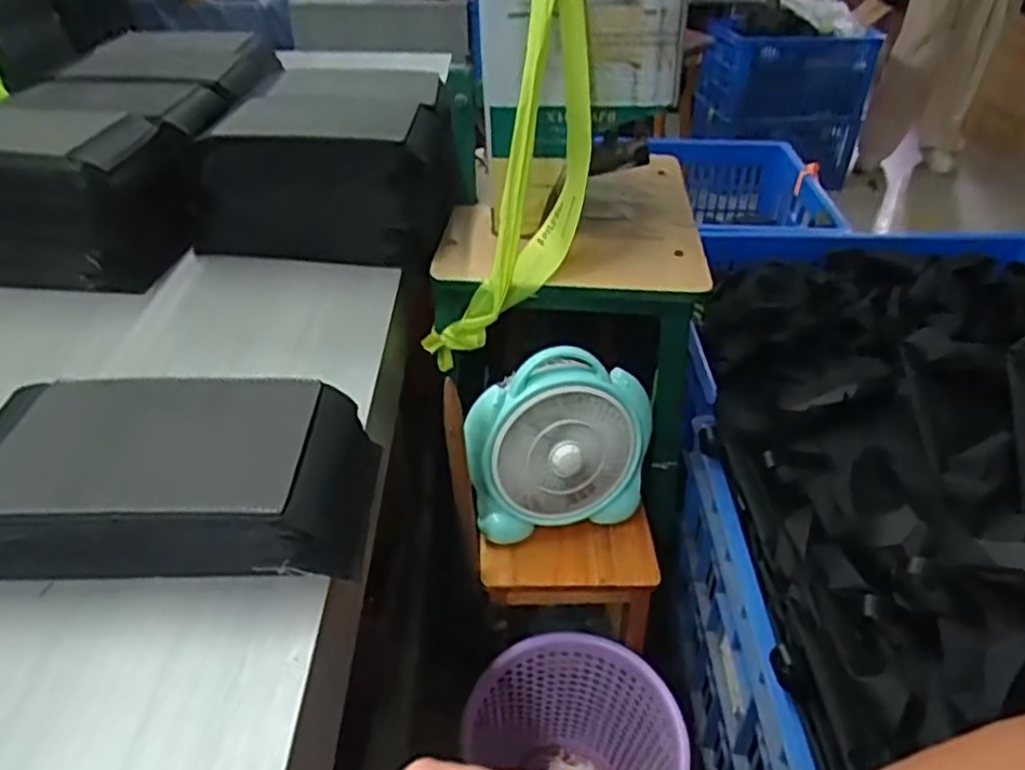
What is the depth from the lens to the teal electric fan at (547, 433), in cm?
93.9
